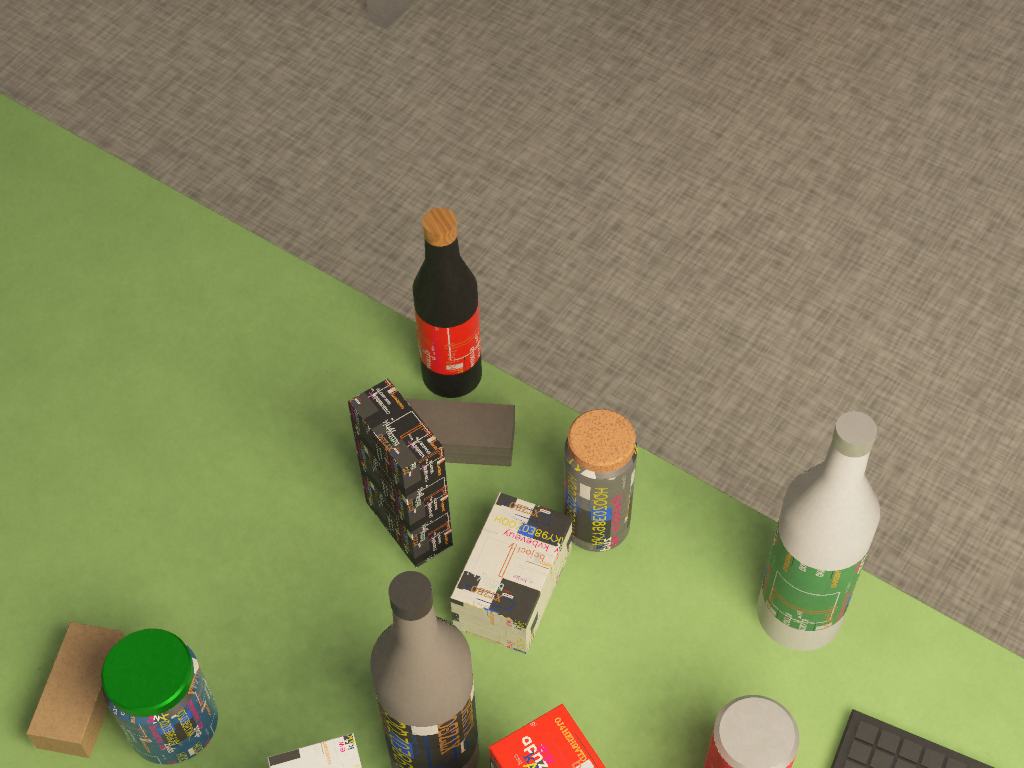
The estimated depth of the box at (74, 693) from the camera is 1.30 meters.
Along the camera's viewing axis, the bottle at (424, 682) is 1.12 meters out.
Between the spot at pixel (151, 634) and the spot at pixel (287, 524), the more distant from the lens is the spot at pixel (287, 524).
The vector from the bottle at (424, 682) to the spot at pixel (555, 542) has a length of 0.27 meters.
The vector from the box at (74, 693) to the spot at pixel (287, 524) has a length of 0.25 meters.
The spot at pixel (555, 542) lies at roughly 1.35 meters from the camera.
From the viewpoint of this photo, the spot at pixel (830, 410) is 2.43 meters away.
